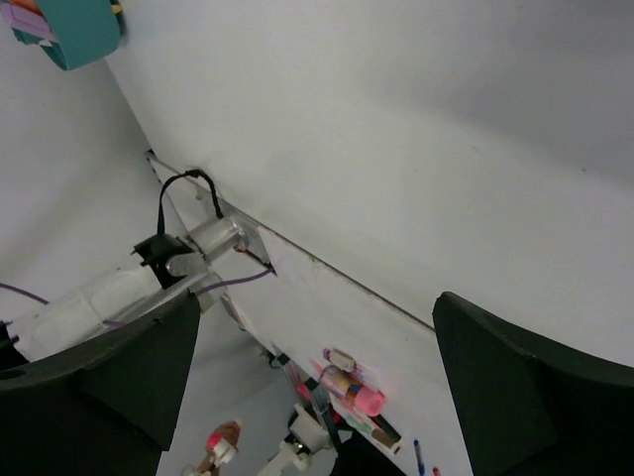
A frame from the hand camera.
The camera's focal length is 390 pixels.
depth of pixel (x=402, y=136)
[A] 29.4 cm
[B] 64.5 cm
A
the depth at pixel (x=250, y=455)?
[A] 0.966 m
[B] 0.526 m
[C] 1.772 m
C
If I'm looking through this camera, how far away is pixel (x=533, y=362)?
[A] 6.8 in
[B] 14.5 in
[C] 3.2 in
C
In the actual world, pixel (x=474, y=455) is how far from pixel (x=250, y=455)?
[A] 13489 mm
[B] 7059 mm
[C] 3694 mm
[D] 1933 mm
D
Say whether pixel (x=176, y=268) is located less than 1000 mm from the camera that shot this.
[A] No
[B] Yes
B
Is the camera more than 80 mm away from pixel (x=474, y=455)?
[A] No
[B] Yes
B
